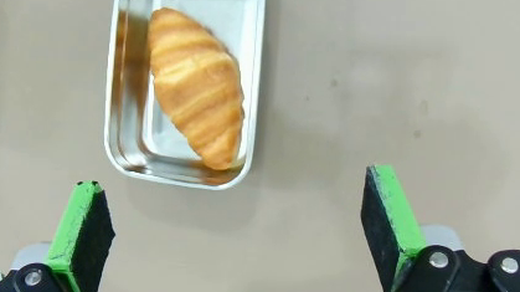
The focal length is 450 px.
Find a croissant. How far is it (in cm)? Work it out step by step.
Pixel: (195, 71)
Edges: (185, 15), (212, 168)
Size in pixels = sqrt((212 - 185)^2 + (168 - 15)^2) = 155 px
Physical size: about 12.9 cm
Distance = focal length * physical size / size in pixels = 450 * 12.9 / 155 = 37.5 cm
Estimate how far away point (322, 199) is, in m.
0.37
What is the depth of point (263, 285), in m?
0.38
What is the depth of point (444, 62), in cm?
34.0
